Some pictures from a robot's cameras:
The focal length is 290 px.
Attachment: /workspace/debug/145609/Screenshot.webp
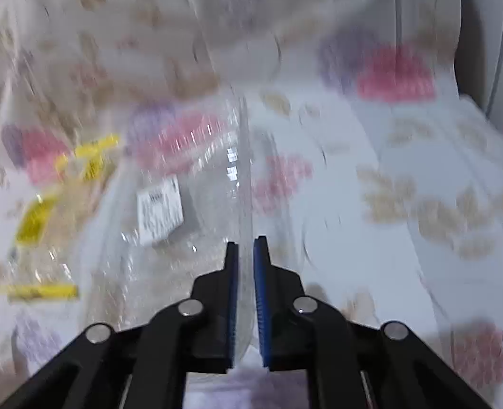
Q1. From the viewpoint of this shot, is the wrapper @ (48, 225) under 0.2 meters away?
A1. no

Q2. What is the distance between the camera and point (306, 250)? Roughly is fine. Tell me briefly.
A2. Looks like 0.19 meters.

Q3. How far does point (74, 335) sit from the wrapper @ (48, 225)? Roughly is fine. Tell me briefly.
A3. Best guess: 0.14 meters.

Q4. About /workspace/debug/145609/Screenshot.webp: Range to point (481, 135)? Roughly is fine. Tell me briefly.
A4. Approximately 0.20 meters.

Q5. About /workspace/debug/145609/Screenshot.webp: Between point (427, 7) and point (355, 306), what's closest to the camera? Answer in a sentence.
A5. Point (355, 306) is nearer.

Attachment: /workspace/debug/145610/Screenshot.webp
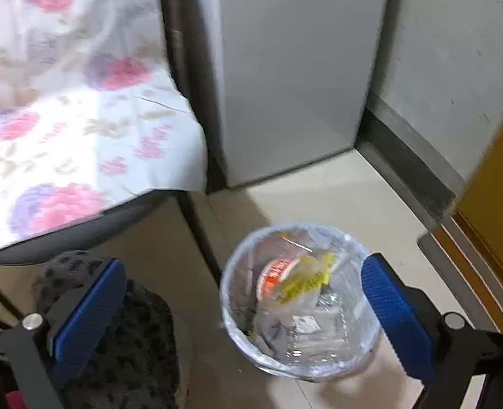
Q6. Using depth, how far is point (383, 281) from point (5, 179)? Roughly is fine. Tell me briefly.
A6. 0.49 meters or so.

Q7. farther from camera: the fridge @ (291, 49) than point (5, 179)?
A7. yes

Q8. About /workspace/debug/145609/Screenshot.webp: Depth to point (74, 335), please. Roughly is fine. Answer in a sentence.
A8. It's about 0.17 meters away.

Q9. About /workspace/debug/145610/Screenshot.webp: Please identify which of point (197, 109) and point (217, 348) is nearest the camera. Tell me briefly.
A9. Point (217, 348), by the look of it.

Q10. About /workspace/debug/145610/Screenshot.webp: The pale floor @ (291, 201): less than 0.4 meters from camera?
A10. no

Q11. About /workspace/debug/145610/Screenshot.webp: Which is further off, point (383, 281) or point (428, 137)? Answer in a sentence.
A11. Point (428, 137) is further.

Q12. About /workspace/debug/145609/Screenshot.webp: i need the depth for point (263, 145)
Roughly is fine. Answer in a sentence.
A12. It's roughly 0.27 meters from the lens.

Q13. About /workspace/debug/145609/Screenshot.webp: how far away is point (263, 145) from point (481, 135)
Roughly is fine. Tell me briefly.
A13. Somewhere around 0.21 meters.

